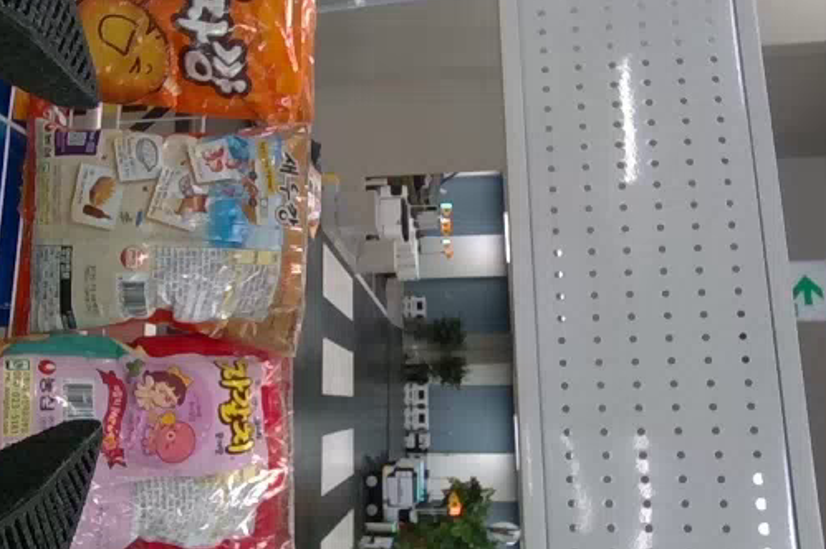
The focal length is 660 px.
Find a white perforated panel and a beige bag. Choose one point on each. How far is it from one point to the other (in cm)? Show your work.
White perforated panel: pixel (646, 281), depth ≈ 46.5 cm
Beige bag: pixel (169, 224), depth ≈ 43.4 cm
Offset in the image plane ≈ 33.4 cm
Depth offset = 46.5 − 43.4 = 3.1 cm
Total distance = √(offset in the image plane² + depth offset²) = √(33.4² + 3.1²) = 33.5 cm
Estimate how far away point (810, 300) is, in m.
2.23
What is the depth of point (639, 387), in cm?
45.2
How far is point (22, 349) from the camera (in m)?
0.39
